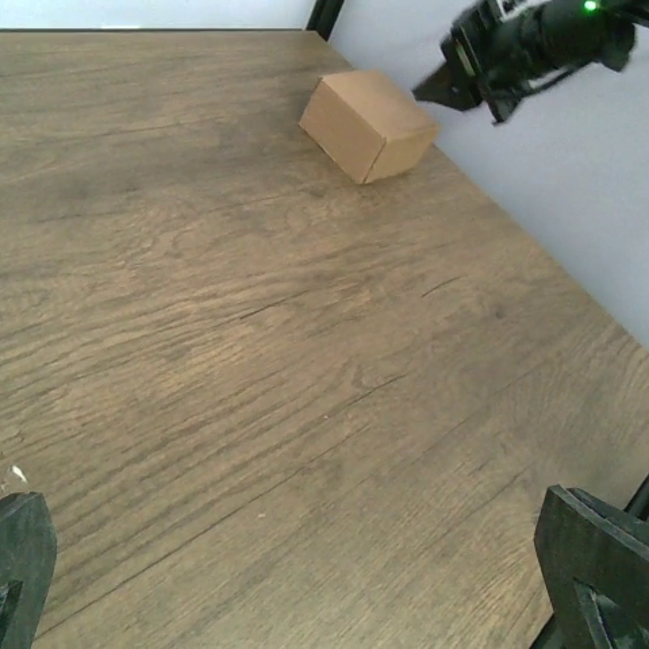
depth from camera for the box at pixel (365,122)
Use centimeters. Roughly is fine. About 55 centimeters from the camera.
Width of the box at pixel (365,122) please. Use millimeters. Somewhere near 142 millimeters.
